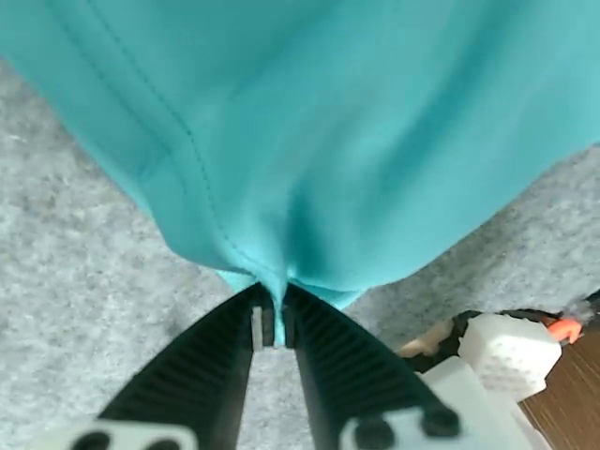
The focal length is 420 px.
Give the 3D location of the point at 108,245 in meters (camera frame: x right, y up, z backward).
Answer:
(-0.055, -0.006, -0.123)

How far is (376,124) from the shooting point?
120 millimetres

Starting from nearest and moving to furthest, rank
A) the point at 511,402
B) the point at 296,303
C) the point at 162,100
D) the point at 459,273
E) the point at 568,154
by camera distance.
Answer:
the point at 162,100 → the point at 296,303 → the point at 568,154 → the point at 459,273 → the point at 511,402

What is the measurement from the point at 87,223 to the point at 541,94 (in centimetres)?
13.6

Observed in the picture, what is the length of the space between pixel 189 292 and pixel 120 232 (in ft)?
0.107

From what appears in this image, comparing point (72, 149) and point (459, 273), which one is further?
point (459, 273)

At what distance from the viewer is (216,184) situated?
11.1cm

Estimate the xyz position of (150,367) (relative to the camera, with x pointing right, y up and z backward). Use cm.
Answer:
(-3.2, -3.0, -9.1)

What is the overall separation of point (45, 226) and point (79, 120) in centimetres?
3.4

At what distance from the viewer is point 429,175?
135 mm

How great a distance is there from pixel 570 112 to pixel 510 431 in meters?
0.126

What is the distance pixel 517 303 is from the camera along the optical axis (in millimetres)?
199

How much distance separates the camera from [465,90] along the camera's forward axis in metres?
0.124

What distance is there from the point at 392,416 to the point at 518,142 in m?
0.098

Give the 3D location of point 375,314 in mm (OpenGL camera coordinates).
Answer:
(32, -37, -176)

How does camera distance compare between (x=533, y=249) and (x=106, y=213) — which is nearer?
(x=106, y=213)

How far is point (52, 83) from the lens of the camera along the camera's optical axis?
0.092 m

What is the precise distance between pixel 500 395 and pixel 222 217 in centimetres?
18.7

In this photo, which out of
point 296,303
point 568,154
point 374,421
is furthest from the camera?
point 568,154

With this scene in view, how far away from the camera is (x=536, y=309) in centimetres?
21.1

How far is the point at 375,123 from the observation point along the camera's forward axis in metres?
0.119

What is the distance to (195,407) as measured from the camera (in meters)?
0.083

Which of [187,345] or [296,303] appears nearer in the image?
[187,345]
